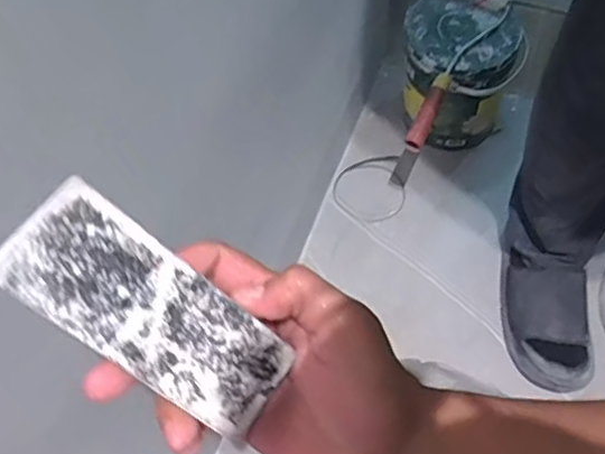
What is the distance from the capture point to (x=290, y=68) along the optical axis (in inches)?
33.11

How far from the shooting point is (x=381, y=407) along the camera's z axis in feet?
0.93

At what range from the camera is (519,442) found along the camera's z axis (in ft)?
1.02

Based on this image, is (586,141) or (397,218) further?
(397,218)

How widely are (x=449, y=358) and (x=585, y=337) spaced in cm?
19.5

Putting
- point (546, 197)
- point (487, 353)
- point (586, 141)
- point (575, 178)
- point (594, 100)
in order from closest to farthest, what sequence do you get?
1. point (594, 100)
2. point (586, 141)
3. point (575, 178)
4. point (546, 197)
5. point (487, 353)

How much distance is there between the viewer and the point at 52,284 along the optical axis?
0.26 meters

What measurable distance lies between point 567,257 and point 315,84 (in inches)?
16.82

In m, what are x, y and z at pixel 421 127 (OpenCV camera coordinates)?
(0.158, -0.131, 0.802)

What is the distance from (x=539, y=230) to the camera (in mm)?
821

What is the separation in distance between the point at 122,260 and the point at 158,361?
0.147ft

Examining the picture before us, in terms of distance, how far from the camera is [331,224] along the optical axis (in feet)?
3.30

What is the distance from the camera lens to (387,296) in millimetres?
959

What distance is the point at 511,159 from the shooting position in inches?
39.80

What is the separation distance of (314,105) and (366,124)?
18.1cm

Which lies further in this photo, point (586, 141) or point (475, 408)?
point (586, 141)

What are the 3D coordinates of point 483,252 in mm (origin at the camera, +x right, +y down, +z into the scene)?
(277, 39, 929)

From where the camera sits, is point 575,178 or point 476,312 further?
point 476,312

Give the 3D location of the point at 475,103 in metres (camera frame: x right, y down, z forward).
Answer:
(0.266, -0.189, 0.923)

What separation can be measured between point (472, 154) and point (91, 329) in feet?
2.84

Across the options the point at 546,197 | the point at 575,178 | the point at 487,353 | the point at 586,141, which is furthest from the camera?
the point at 487,353

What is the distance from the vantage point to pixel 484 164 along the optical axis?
3.339 ft

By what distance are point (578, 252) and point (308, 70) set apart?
0.45 metres
